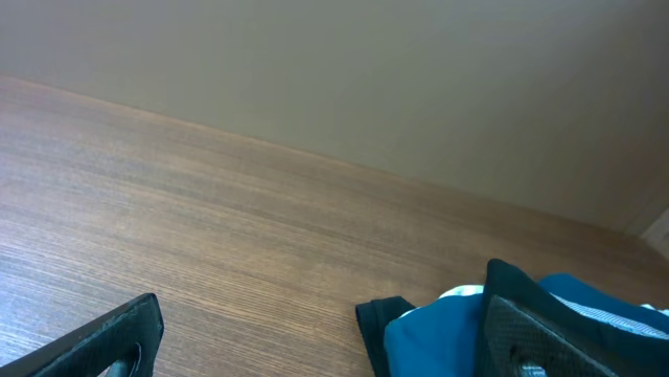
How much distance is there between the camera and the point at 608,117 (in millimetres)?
530

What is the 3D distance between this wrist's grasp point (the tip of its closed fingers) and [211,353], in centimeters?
21.0

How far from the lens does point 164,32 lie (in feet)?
1.833

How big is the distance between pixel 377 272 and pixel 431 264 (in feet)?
0.258

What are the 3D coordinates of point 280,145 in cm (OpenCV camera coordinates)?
(-9.3, -7.8, 62.8)

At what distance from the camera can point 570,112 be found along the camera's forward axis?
534 mm

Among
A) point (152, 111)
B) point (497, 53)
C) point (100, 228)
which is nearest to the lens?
point (100, 228)

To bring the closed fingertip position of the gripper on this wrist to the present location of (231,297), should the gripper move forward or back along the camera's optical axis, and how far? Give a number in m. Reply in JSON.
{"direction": "forward", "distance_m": 0.213}

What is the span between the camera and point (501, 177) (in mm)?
602

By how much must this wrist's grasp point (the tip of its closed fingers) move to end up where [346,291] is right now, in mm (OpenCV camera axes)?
(16, 72, 252)

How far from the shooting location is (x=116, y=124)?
1.838ft

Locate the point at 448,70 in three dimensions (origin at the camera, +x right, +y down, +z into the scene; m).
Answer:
(0.184, -0.183, 0.529)

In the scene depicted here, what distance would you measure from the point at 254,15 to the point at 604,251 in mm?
675

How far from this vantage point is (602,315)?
0.327 meters

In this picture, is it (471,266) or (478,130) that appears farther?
(478,130)

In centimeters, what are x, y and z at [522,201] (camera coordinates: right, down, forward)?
(35.0, 2.6, 61.9)

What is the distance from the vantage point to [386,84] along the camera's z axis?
1.809 feet

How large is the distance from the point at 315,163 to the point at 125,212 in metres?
0.302

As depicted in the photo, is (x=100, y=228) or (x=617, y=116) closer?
(x=100, y=228)

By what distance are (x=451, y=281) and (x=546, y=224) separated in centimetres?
30.0

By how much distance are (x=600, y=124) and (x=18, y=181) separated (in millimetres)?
807

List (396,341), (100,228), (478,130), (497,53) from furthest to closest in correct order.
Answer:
(478,130), (497,53), (100,228), (396,341)

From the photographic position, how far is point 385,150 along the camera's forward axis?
607mm

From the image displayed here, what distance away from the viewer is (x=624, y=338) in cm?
29.7

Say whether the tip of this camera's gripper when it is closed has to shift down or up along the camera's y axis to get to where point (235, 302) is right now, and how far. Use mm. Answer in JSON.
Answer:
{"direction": "down", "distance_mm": 69}

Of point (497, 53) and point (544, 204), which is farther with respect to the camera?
point (544, 204)

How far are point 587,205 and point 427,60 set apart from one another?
39.8 cm
